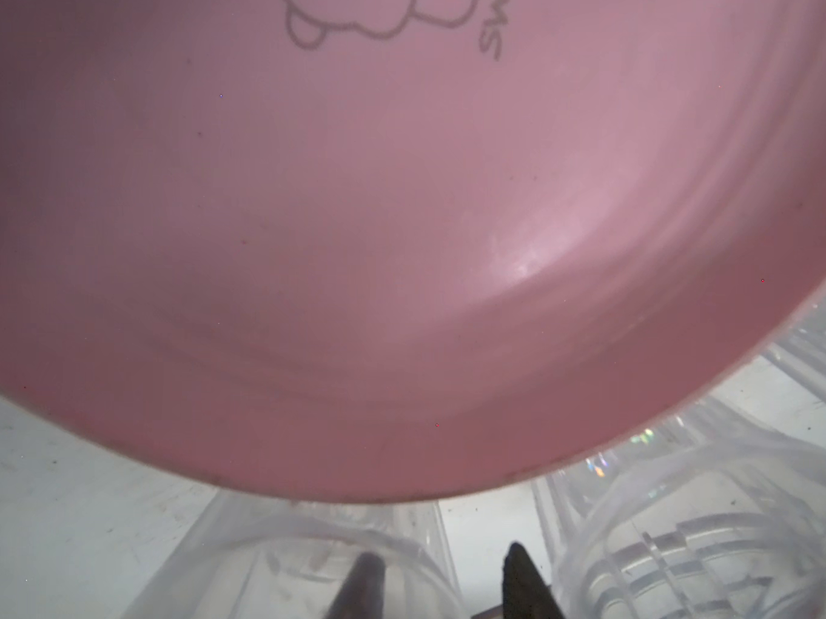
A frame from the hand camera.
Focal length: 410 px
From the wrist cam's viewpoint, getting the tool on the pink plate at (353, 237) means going up.
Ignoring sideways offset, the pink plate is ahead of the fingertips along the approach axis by 1.1 in.
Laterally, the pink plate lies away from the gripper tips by 0.7 in left.
